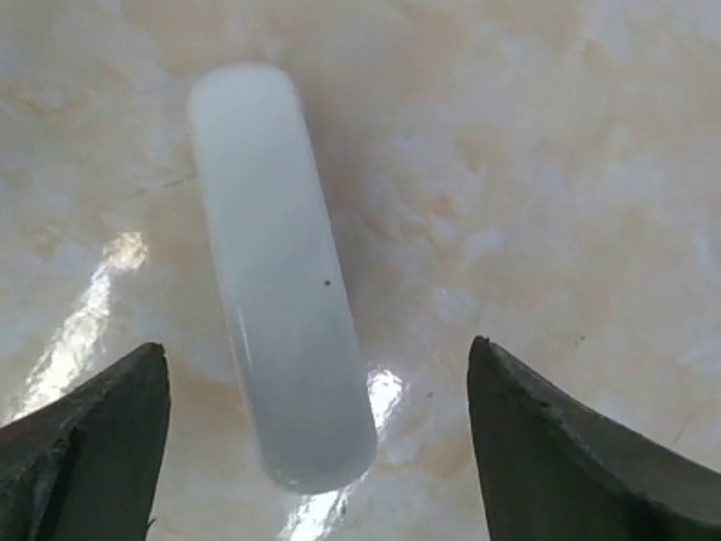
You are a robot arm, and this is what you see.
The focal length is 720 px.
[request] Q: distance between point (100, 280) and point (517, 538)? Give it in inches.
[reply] roughly 5.5 in
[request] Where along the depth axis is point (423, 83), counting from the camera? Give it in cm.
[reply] About 22.0 cm.
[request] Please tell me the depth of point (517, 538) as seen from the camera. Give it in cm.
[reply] 11.3 cm, roughly.
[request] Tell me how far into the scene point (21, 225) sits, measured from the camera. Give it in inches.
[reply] I'd say 7.8 in.
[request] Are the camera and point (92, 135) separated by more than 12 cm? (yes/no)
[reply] Yes
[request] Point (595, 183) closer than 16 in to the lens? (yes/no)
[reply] Yes
